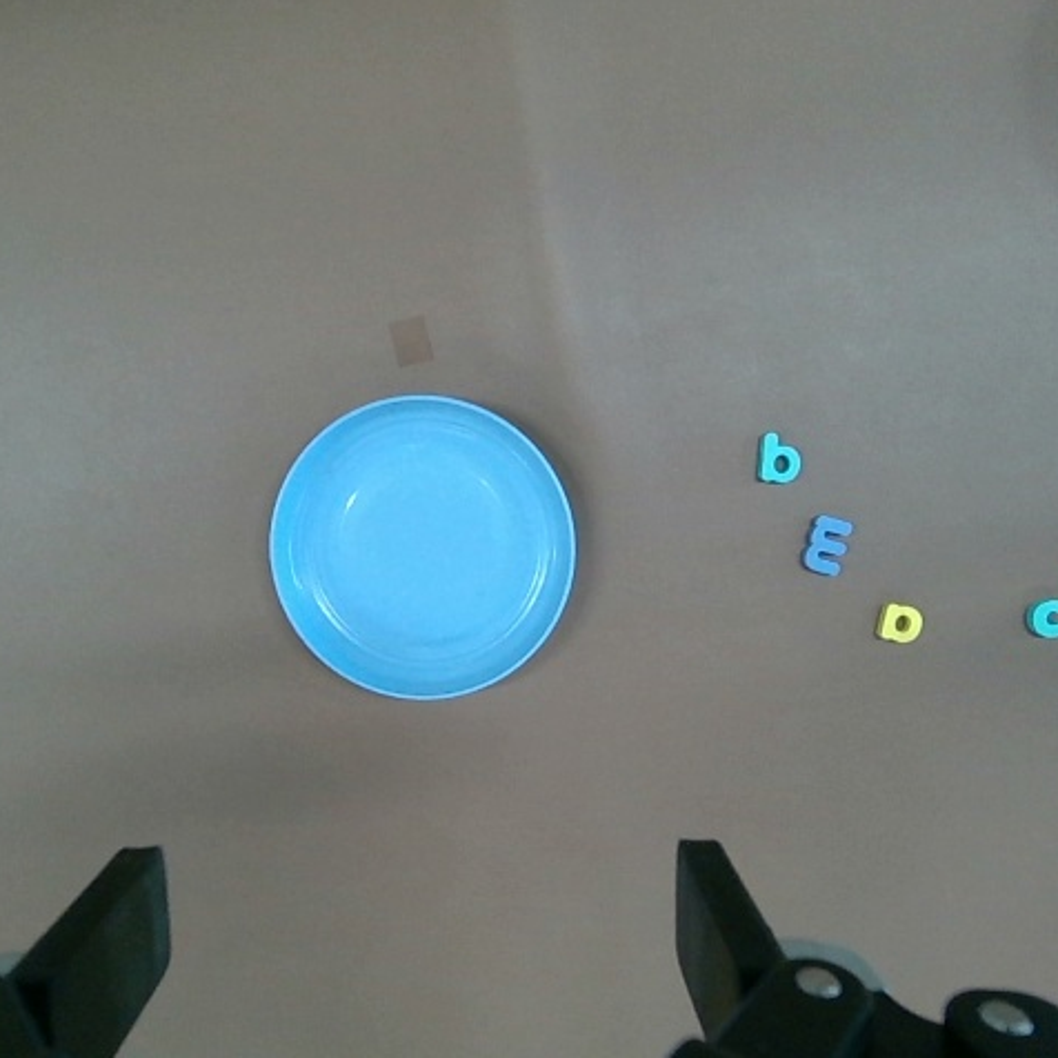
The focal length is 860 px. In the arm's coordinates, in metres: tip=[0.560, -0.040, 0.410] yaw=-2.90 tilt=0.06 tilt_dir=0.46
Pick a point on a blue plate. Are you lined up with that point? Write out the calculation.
Blue plate: at (421, 523)
Spot straight below the gripper: (500, 565)
Error right in the picture ≈ -0.052 m
Error up in the picture ≈ 0.028 m
Picture right, in the arm's axes = (cos(yaw), sin(yaw)) = (cos(-2.90), sin(-2.90)) = (-0.971, -0.239)
Picture up, in the arm's axes = (-sin(yaw), cos(yaw)) = (0.239, -0.971)
Move = error right * picture right + error up * picture up = -0.052 * (-0.971, -0.239) + 0.028 * (0.239, -0.971) = (0.057, -0.015) m
Target = tip + move = (0.560, -0.040) + (0.057, -0.015) = (0.617, -0.055) m
Distance to move = sqrt(0.057^2 + (-0.015)^2) = 0.059 m
Lined up (within 0.02 m)? 0.059 >= 0.02, so no
